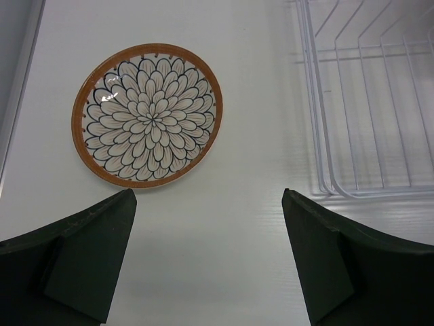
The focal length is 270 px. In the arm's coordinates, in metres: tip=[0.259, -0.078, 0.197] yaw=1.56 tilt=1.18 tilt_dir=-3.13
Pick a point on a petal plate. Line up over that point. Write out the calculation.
Petal plate: pixel (147, 115)
Spot straight below the gripper: (223, 224)
Gap right in the picture ≈ -0.105 m
Gap up in the picture ≈ 0.150 m
Picture right, in the arm's axes = (cos(yaw), sin(yaw)) = (cos(1.56), sin(1.56)) = (0.011, 1.000)
Picture up, in the arm's axes = (-sin(yaw), cos(yaw)) = (-1.000, 0.011)
Move = gap right × picture right + gap up × picture up = -0.105 × (0.011, 1.000) + 0.150 × (-1.000, 0.011) = (-0.151, -0.103) m
Target = tip + move = (0.259, -0.078) + (-0.151, -0.103) = (0.108, -0.181) m
Distance to move = √((-0.151)² + (-0.103)²) = 0.183 m
Already lined up (within 0.02 m)? 0.183 ≥ 0.02, so no
